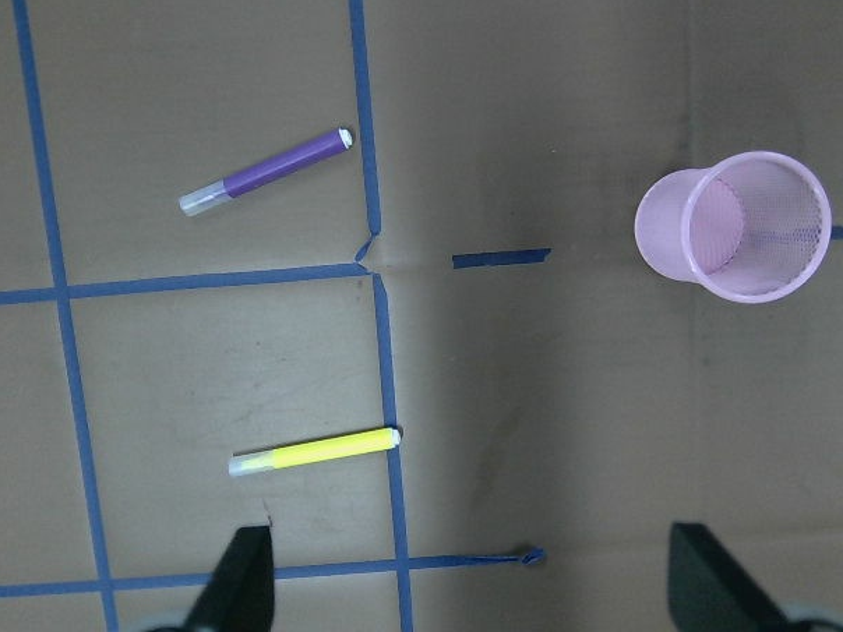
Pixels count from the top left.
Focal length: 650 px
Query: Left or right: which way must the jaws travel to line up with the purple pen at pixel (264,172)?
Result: Left
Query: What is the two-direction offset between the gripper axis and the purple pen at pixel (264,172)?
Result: Left 12.8 centimeters, up 11.7 centimeters
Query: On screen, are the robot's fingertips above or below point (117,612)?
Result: Above
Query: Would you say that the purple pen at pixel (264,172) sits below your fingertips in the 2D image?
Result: No
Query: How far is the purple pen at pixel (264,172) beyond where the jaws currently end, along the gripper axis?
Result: 32.2 centimeters
